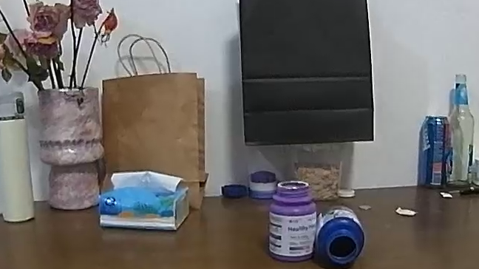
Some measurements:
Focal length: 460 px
How wide is the blue jar located at [340, 233] from the gripper's point of view in cm? Use a full sentence.
=> The width across the blue jar located at [340, 233] works out to 6.1 cm.
Find the distance between the blue jar located at [340, 233] and the flower vase located at [69, 146]. (Unit: cm) Use a full sentence.
=> The flower vase located at [69, 146] lies at a distance from the blue jar located at [340, 233] of about 53.0 cm.
Tell me: the flower vase or the blue jar located at [340, 233], which is nearer the camera? Use a full sentence.
=> Of the two, the flower vase and the blue jar located at [340, 233], the one nearest the camera is the blue jar.
